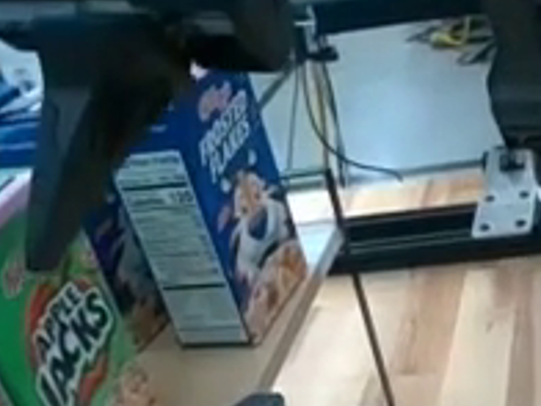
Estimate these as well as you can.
<question>Which of the two, the point at (x=166, y=291) or the point at (x=360, y=161), is further from the camera?</question>
<answer>The point at (x=360, y=161) is the more distant one.</answer>
<question>Find the depth of the point at (x=346, y=393).</question>
<answer>Around 613 mm.</answer>
<question>How far is the point at (x=280, y=95) from where the picture was taken?</question>
<answer>Maybe 3748 mm.</answer>
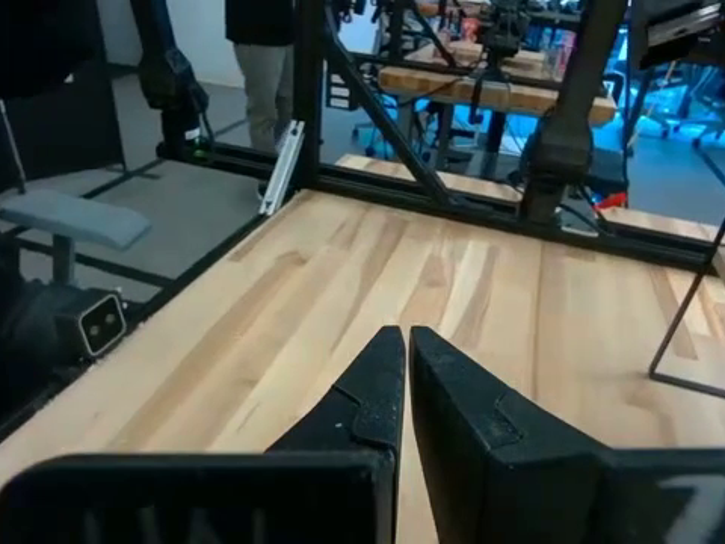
<question>Which of the two, the point at (x=665, y=165) or the point at (x=123, y=171), is further from the camera?</question>
<answer>The point at (x=665, y=165) is the more distant one.</answer>
<question>Find the depth of the point at (x=373, y=416).</question>
<answer>Around 67 mm.</answer>
<question>How far is the point at (x=574, y=80) from where the picture was taken?</question>
<answer>Maybe 579 mm.</answer>
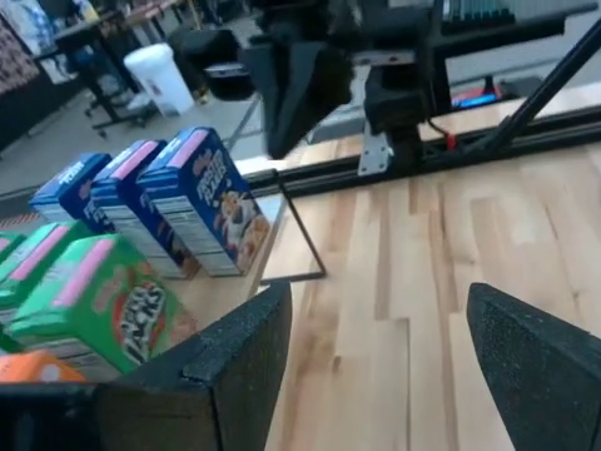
<question>Which of the two, the point at (x=149, y=211) or the point at (x=564, y=123), is further from the camera?</question>
<answer>The point at (x=564, y=123) is the more distant one.</answer>
<question>Find the depth of the point at (x=269, y=167).</question>
<answer>Around 851 mm.</answer>
<question>How far is the point at (x=108, y=160) from where the picture was taken?</question>
<answer>Maybe 424 mm.</answer>
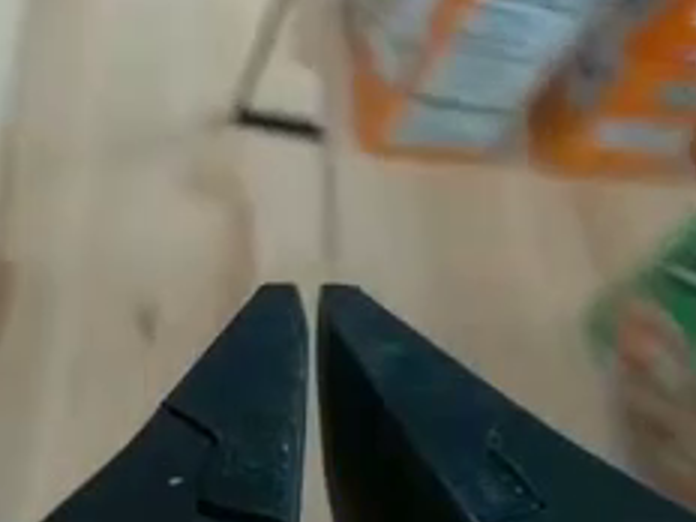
<question>Which of the two, the point at (x=454, y=286) or the point at (x=238, y=424), is further from the camera?</question>
<answer>The point at (x=454, y=286) is the more distant one.</answer>
<question>Find the depth of the point at (x=661, y=328).</question>
<answer>Around 284 mm.</answer>
<question>How far is the point at (x=115, y=142) from where the picture was taken?</question>
<answer>Maybe 467 mm.</answer>
